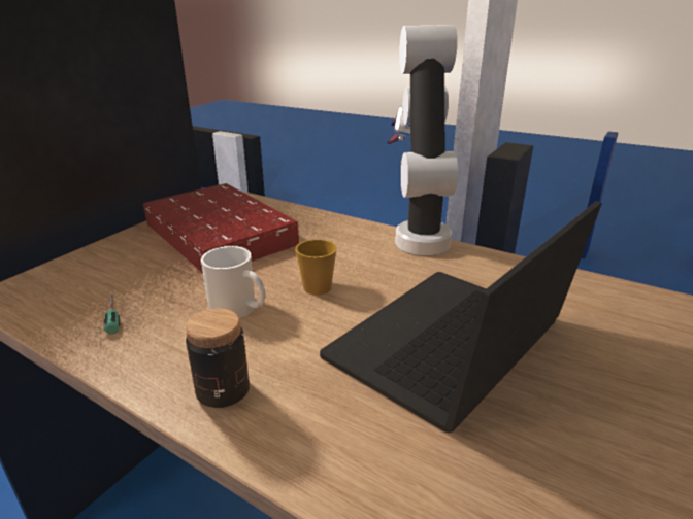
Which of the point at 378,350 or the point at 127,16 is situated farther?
the point at 127,16

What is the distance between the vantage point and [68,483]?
1.228m

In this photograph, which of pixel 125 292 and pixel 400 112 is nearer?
pixel 125 292

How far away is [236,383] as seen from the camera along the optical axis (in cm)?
58.8

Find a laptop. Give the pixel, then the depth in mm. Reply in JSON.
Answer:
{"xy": [438, 326], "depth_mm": 731}

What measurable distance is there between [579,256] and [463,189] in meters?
1.424

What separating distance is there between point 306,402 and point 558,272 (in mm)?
351

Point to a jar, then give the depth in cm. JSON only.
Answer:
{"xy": [218, 357], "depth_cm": 55.8}

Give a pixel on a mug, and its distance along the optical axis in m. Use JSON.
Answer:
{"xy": [231, 280], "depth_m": 0.735}

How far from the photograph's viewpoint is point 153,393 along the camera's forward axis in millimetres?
619

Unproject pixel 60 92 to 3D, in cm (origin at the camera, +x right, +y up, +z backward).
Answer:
(-58.0, 33.9, -98.0)

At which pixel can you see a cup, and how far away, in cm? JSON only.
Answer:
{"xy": [317, 267], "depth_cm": 79.7}

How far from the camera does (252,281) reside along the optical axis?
772 millimetres

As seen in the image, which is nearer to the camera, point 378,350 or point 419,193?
point 378,350

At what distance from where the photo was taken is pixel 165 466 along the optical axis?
1.419m

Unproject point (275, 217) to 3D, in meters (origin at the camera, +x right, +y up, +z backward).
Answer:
(-0.141, 0.083, -0.989)

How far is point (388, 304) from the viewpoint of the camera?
0.788m

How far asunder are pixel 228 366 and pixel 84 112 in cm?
76.3

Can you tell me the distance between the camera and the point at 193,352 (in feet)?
1.837

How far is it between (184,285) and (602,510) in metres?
0.668

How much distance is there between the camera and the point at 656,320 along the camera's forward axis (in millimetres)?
771
